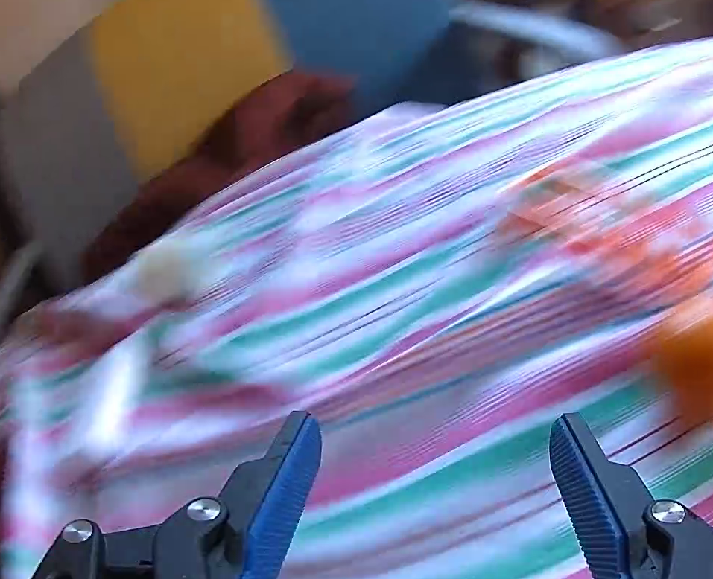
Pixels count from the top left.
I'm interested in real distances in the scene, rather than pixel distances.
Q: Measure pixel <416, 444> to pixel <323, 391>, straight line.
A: 65 mm
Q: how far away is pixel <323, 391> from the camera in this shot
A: 243 mm
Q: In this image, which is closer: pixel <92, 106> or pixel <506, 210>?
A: Pixel <506, 210>
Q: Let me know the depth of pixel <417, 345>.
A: 240 mm
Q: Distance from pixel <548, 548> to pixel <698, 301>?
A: 115 mm
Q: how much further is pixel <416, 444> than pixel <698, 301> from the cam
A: 54 mm
